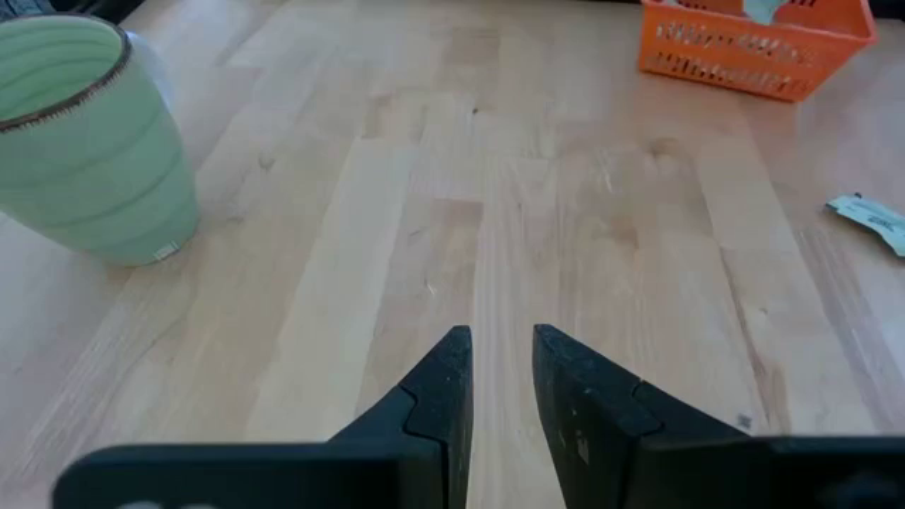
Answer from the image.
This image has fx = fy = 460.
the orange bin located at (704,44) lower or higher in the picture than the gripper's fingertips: higher
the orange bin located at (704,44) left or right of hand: right
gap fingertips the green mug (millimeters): 191
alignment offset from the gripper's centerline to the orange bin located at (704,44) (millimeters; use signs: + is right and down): (172, -90)
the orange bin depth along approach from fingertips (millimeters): 272
